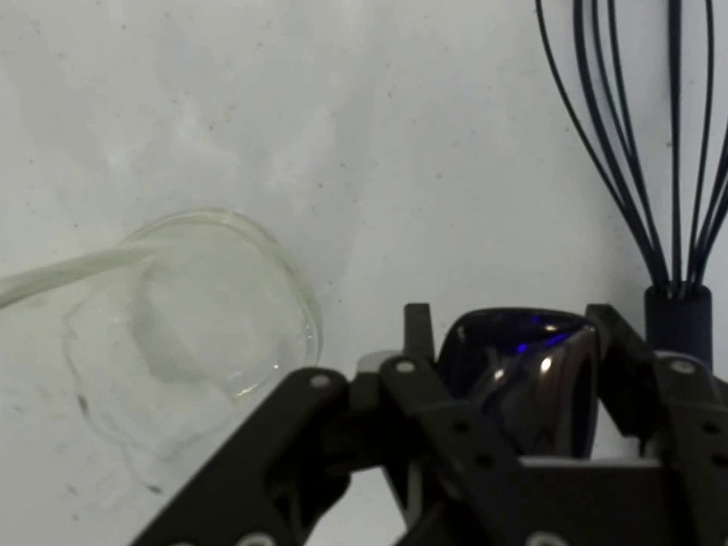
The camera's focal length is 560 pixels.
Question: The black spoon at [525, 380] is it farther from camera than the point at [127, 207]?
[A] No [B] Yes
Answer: A

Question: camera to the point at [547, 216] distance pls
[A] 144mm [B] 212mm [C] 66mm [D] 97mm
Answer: B

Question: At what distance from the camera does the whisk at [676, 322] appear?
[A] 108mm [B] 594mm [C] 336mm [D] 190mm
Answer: D

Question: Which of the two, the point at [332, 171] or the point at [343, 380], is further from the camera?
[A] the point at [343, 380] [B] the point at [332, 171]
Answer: B

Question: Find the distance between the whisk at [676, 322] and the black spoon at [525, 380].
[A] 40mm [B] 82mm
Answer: B

